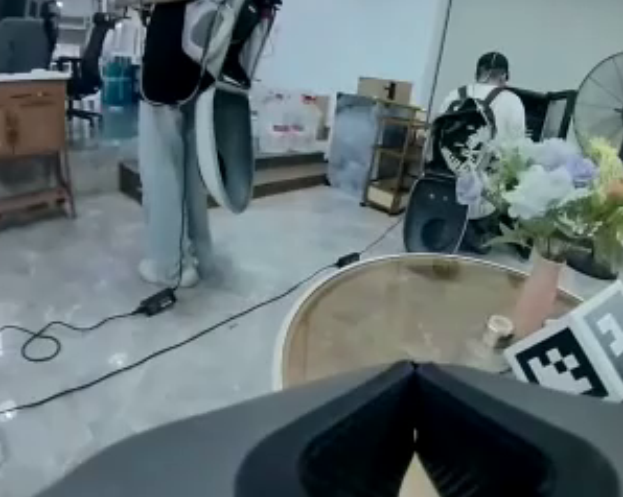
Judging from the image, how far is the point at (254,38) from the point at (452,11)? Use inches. It's about 86.6 inches.
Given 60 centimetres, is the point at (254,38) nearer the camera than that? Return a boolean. false
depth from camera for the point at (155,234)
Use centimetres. 118.0 centimetres.
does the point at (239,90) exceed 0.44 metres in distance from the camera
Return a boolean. true
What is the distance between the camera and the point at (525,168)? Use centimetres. The point at (525,168) sits about 33.5 centimetres away.
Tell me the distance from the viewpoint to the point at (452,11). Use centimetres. Maybe 211.3 centimetres.
